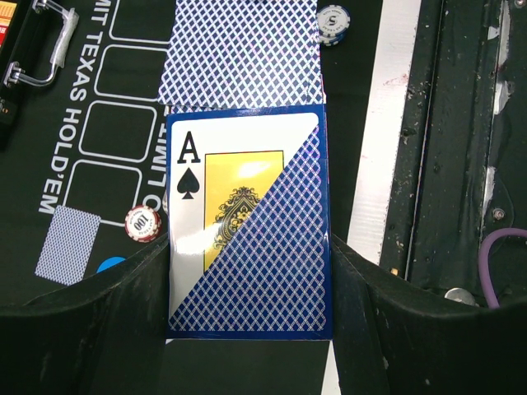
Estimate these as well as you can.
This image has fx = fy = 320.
### In physical terms, which is narrower: the red-and-white chip at 143,221 or the blue-patterned card pack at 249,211?
A. the blue-patterned card pack
B. the red-and-white chip
B.

### Without touching the camera, which way should the red-and-white chip at 143,221 be moved sideways so that it's centred horizontally in the frame?
A. right
B. left
A.

### Should the white chip at 333,18 go down or up in the frame in order to reach the blue-patterned card pack?
A. down
B. up
A.

